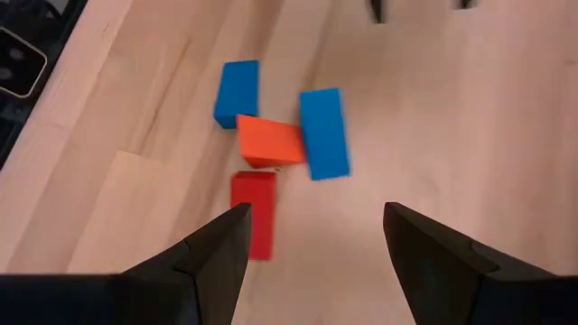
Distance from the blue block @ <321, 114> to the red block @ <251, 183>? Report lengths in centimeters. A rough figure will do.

7 centimeters

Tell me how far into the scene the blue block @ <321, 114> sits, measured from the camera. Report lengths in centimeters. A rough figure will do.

21 centimeters

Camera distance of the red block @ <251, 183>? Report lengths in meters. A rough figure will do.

0.20 meters

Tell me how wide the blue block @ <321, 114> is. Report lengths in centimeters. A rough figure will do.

3 centimeters

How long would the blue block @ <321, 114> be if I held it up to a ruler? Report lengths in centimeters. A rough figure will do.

6 centimeters

